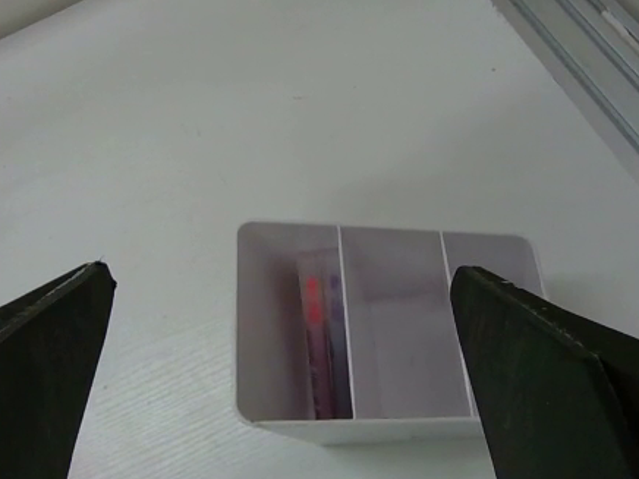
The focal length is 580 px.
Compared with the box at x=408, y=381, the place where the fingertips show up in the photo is higher.
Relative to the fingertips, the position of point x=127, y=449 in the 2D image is lower.
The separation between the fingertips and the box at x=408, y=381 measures 9.2 in.
